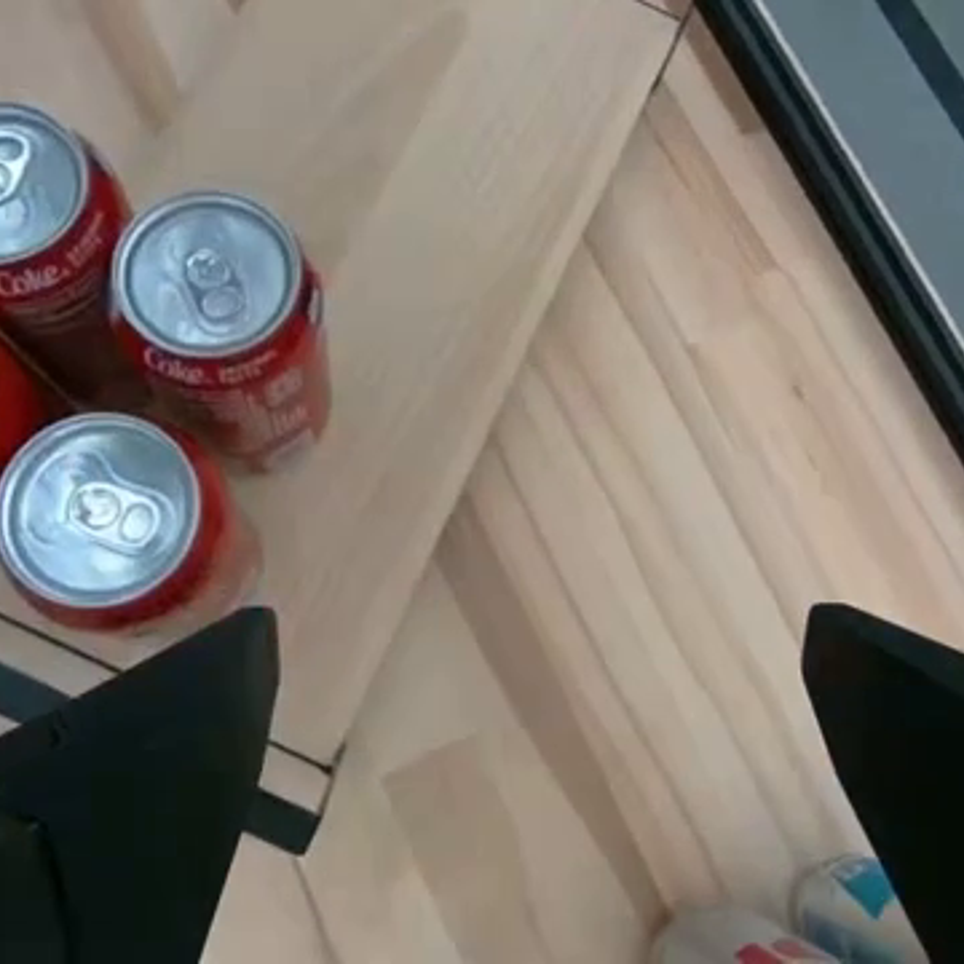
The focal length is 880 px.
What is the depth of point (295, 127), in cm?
41.0
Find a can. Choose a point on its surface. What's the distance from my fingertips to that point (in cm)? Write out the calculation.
Where the fingertips would meet: pixel (556, 636), depth ≈ 10.9 cm
Can: pixel (218, 290), depth ≈ 25.7 cm
Ahead = object depth − fingertip depth = 25.7 − 10.9 = 14.8 cm
Right of the fingertips ≈ -8.5 cm
Down from the fingertips ≈ -7.7 cm
Straight-line distance = √(ahead² + right² + down²) = √(14.8² + (-8.5)² + (-7.7)²) = 18.7 cm
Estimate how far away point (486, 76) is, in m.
0.428
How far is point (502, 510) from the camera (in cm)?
42.4
